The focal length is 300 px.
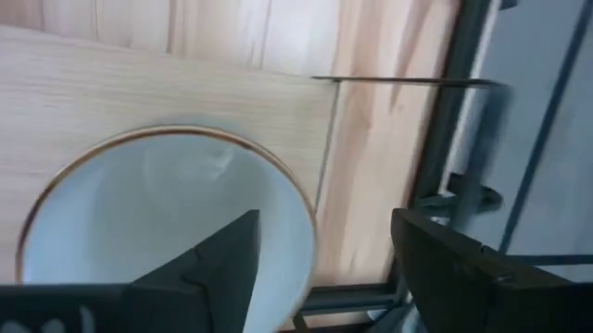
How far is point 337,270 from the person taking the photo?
0.33 metres

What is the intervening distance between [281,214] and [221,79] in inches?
4.27

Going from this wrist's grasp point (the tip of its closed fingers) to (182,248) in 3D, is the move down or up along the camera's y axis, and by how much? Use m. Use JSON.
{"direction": "down", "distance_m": 0.041}

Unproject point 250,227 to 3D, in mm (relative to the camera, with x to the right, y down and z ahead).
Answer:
(-14, 17, 90)

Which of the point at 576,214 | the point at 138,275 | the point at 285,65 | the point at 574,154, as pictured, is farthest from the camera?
the point at 576,214

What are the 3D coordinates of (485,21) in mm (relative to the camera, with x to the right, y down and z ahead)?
(173, -135, 273)

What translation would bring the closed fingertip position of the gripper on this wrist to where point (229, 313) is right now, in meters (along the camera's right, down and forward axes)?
(-0.027, 0.017, -0.037)

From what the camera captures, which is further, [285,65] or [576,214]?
[576,214]

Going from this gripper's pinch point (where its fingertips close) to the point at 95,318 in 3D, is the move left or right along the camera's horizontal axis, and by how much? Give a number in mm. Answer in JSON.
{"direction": "left", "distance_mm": 35}

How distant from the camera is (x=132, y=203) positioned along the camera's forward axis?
0.668 feet

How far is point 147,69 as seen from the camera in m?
0.19

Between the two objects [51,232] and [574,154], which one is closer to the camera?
[51,232]

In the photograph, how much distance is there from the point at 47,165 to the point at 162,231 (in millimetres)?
81

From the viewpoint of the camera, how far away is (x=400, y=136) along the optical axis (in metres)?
0.30

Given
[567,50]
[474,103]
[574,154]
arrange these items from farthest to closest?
[574,154]
[567,50]
[474,103]

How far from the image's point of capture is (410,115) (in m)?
0.30

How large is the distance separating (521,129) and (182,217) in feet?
5.67

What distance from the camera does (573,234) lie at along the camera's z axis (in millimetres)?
1803

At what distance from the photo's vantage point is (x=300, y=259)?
9.94 inches

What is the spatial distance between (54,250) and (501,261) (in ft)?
0.81

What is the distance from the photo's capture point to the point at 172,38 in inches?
8.79

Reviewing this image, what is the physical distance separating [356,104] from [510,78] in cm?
146.5

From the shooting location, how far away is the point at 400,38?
0.893ft

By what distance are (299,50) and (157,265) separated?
20.3cm

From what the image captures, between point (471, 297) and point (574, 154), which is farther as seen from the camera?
point (574, 154)

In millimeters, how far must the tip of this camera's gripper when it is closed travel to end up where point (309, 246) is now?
150

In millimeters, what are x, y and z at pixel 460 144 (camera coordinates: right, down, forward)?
(175, -25, 320)
